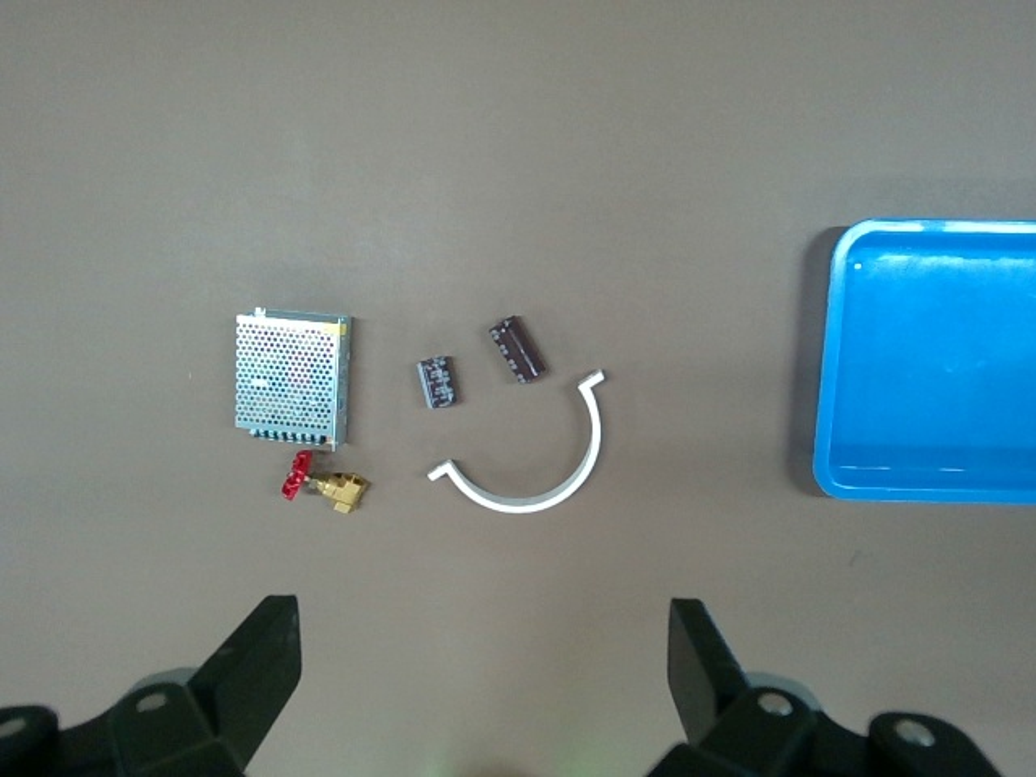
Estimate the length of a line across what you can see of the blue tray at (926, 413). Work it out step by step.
True size: about 26.3 cm
Opposite edges: (925, 220), (925, 501)
Size in pixels = 501 - 220 = 281 px
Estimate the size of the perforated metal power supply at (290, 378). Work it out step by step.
True size: about 12.3 cm
Opposite edges: (288, 440), (294, 312)
Size in pixels = sqrt((294 - 288)^2 + (440 - 312)^2) = 128 px
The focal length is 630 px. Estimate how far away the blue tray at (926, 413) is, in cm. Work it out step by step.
Distance from the camera = focal length * true size / size in pixels = 630 * 26.3 / 281 = 59.0 cm
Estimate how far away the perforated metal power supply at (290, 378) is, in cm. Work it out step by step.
Distance from the camera = focal length * true size / size in pixels = 630 * 12.3 / 128 = 60.5 cm
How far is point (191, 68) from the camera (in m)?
0.588
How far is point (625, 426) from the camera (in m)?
0.629
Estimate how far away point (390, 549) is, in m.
0.659
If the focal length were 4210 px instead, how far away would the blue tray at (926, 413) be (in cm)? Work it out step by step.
Distance from the camera = focal length * true size / size in pixels = 4210 * 26.3 / 281 = 394.0 cm
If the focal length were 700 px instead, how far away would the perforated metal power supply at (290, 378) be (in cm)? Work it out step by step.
Distance from the camera = focal length * true size / size in pixels = 700 * 12.3 / 128 = 67.3 cm
